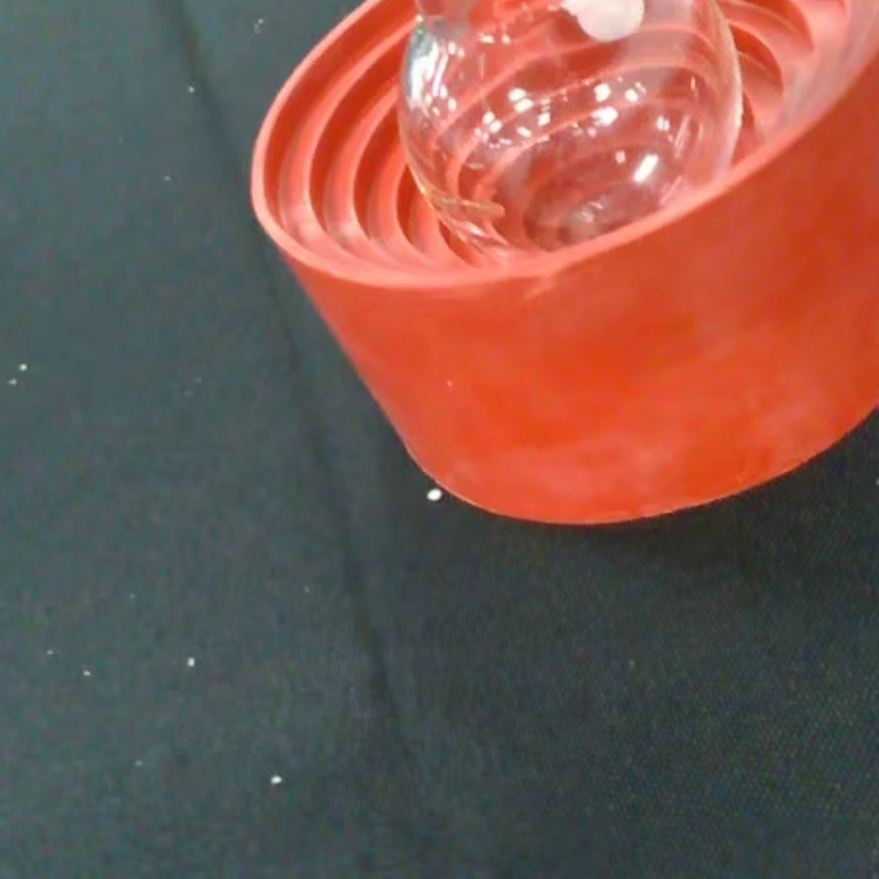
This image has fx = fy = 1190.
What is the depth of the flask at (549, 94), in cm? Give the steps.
Actual size ≈ 4.8 cm
Endpoints: (397, 102), (741, 86)
Apparent size = √((741 - 397)² + (102 - 86)²) = 344 px
Distance from the camera = focal length × actual size / apparent size = 1190 × 4.8 / 344 = 16.6 cm
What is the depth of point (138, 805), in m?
0.174
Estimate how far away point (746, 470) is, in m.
0.167
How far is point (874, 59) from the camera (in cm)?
14.3
